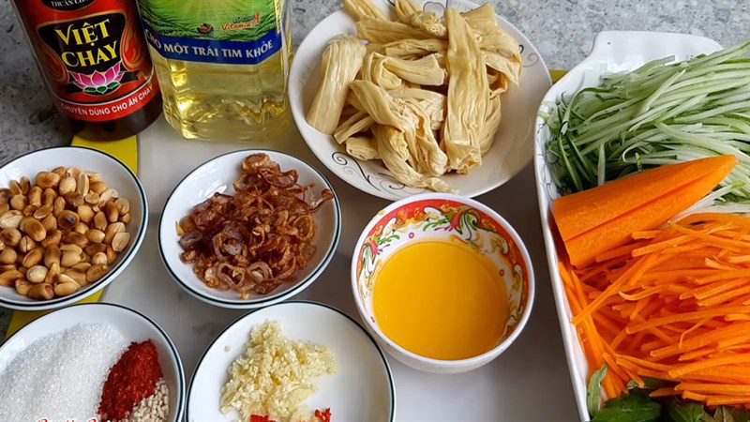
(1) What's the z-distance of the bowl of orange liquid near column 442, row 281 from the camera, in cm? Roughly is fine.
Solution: Looks like 59 cm.
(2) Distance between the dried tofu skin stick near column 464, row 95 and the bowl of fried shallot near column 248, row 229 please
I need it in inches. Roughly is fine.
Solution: Best guess: 6 in.
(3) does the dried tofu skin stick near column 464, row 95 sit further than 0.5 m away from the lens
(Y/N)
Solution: Y
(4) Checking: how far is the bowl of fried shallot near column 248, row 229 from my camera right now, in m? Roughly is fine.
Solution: It's roughly 0.60 m from the lens.
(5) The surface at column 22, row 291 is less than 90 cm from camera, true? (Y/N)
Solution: Y
